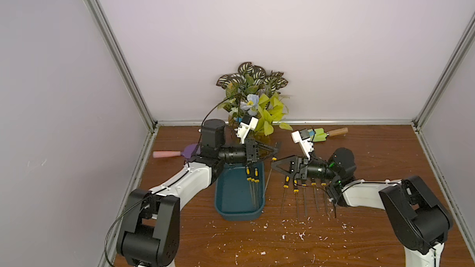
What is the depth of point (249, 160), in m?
0.77
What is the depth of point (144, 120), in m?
1.23
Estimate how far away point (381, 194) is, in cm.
57.7
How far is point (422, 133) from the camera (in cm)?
126.7
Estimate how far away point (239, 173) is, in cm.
107.1
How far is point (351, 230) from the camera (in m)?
0.92
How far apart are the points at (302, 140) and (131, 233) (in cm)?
48.7
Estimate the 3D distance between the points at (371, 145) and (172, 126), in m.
0.85
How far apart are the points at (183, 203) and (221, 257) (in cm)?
36.9
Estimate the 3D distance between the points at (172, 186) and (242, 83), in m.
0.58
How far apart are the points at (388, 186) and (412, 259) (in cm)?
15.9
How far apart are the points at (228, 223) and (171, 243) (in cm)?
43.9
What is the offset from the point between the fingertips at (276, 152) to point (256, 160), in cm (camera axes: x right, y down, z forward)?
-5.7, 2.4, -4.5
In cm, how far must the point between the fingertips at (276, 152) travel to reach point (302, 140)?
8.8
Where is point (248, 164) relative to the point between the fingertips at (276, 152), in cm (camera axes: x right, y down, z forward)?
-8.2, 3.6, -2.6
